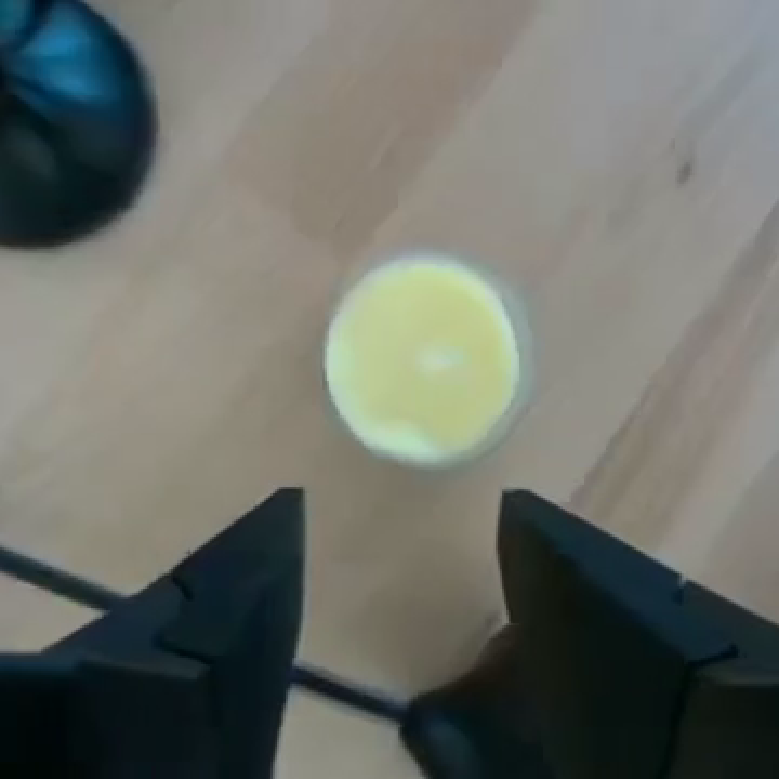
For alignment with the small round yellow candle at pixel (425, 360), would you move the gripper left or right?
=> right
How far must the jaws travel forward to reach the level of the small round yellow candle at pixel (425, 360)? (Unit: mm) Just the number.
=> 63
